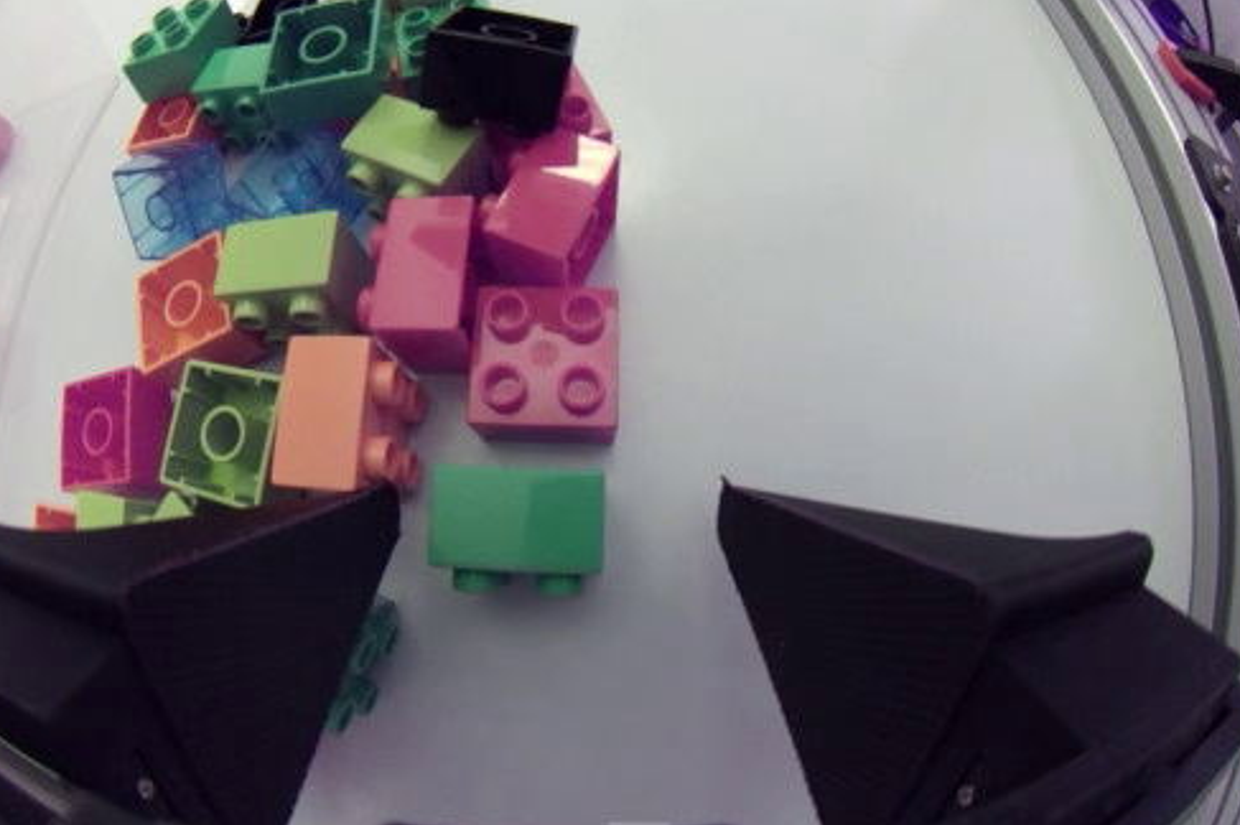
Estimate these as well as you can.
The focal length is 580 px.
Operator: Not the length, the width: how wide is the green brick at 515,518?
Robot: Approx. 1.8 centimeters
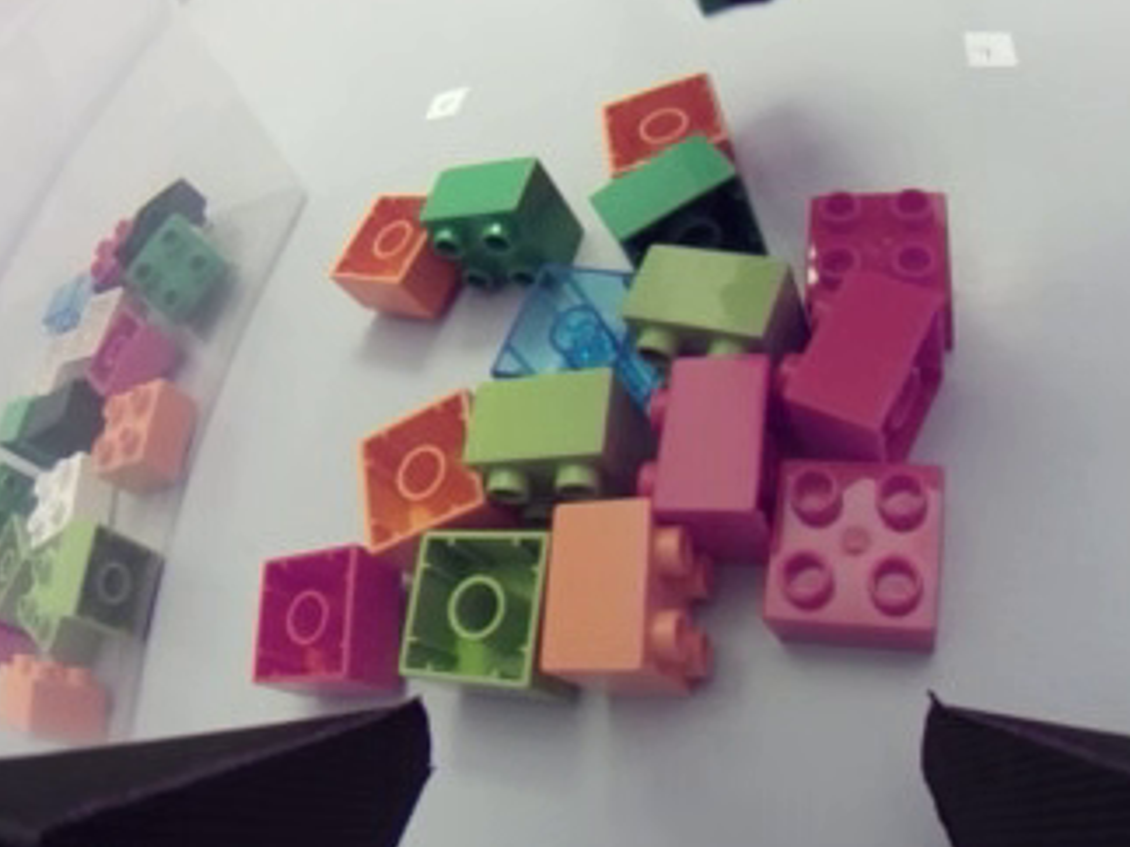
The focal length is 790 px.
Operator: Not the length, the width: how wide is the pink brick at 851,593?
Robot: Approx. 2.9 centimeters
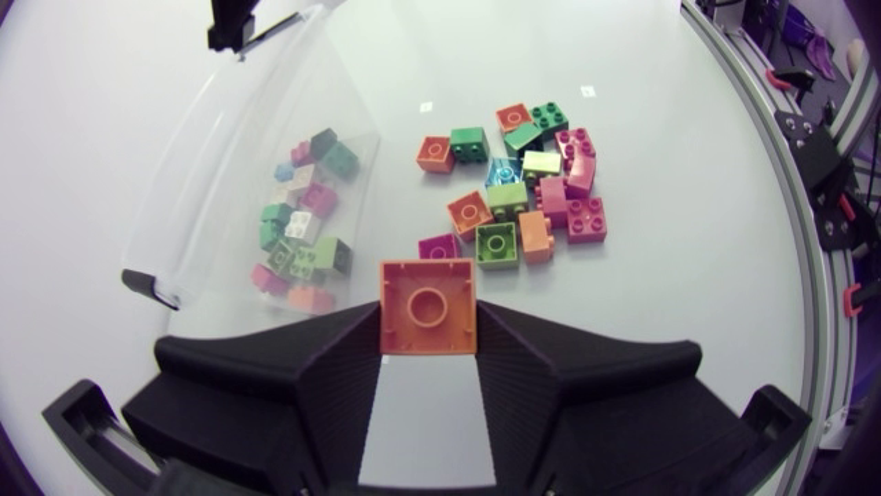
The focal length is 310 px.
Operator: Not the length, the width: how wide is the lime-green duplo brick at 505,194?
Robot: Approx. 3.2 centimeters
